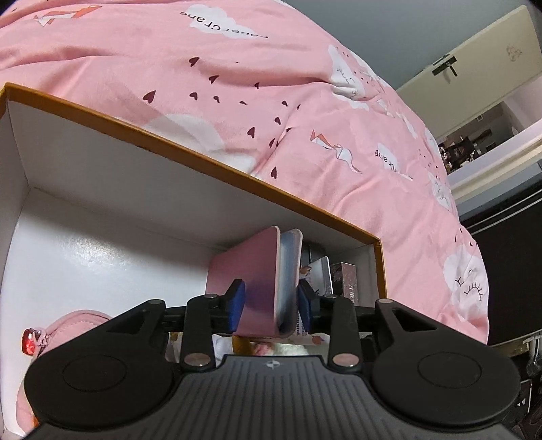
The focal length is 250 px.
<question>Find the distance between the point at (323, 184) and the camera.</question>
<answer>approximately 31.6 cm</answer>
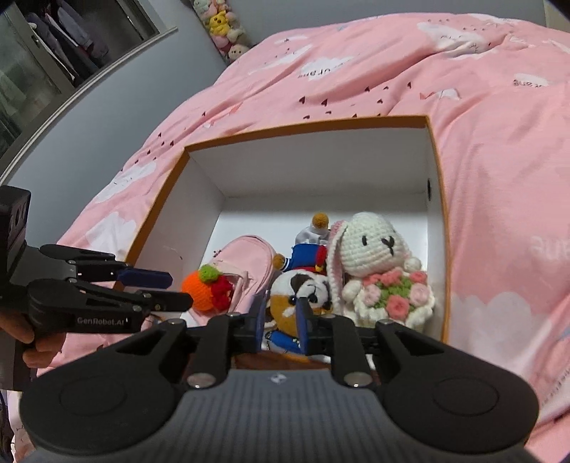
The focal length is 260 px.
<question>Find the distance between the point at (285, 360) and the camera.</question>
<answer>approximately 14.3 cm</answer>
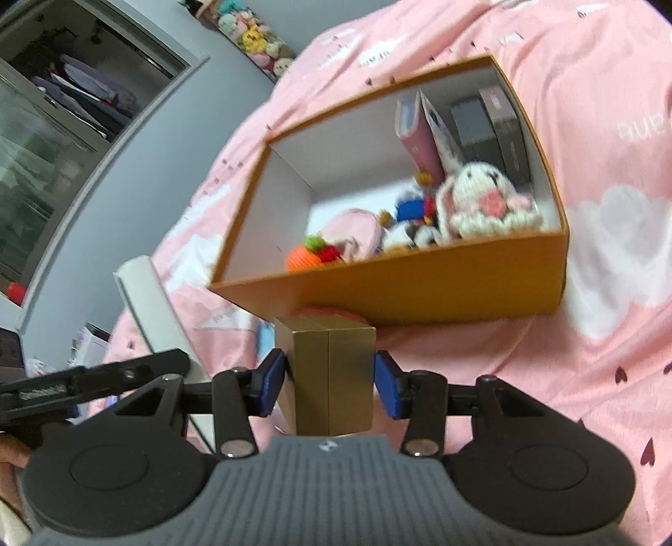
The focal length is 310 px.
<question>Find the distance between the point at (447, 351) and the camera.</question>
<answer>approximately 24.8 cm</answer>
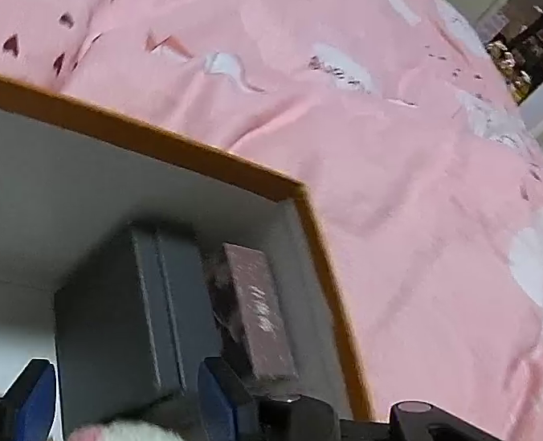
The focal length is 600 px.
<question>Find the distance between the point at (293, 385) and the camera.</question>
<answer>approximately 23.2 cm</answer>
